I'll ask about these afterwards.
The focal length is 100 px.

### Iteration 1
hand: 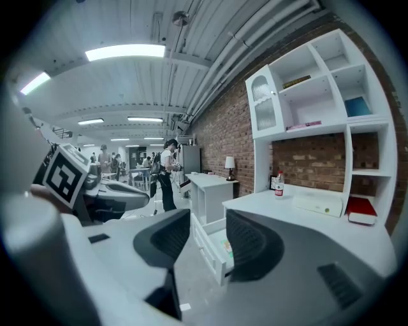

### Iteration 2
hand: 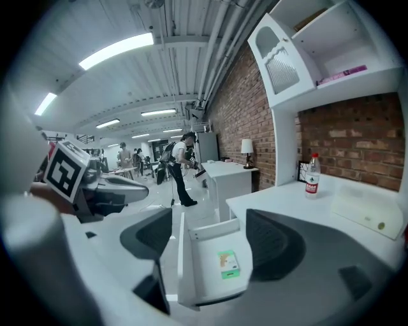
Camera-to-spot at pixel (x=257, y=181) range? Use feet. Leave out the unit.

3.9

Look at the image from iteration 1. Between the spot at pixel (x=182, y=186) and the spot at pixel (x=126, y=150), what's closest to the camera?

spot at pixel (x=182, y=186)

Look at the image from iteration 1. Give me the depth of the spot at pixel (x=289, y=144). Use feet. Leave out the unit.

2.5

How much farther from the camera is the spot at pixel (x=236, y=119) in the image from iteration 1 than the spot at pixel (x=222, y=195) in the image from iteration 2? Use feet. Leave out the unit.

1.1

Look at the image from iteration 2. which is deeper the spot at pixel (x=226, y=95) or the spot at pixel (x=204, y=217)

spot at pixel (x=226, y=95)

